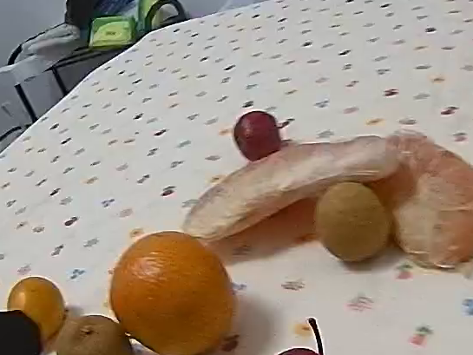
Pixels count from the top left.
**If objects are stored in an array ordered by image column, with index 0 at the left, which gets the last index: the big orange @ [169, 291] or the red cherry-like fruit @ [256, 129]?**
the red cherry-like fruit

**If the image is cropped to the columns between its left edge and the big orange @ [169, 291]'s center, is the red cherry-like fruit @ [256, 129]'s center inside the crop?**
no

**If you index the photo as a matrix with rows counted from the top, does the big orange @ [169, 291] sit in a later row than the red cherry-like fruit @ [256, 129]?**
yes

